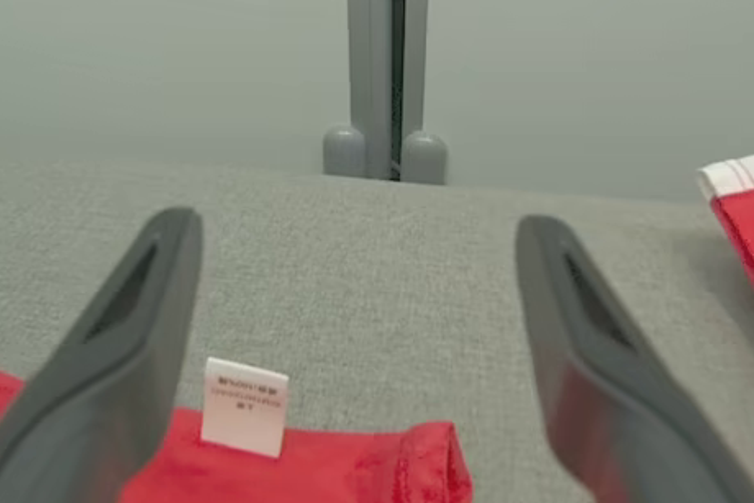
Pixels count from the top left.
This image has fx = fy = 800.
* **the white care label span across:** 2.5 centimetres
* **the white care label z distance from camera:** 23.8 centimetres
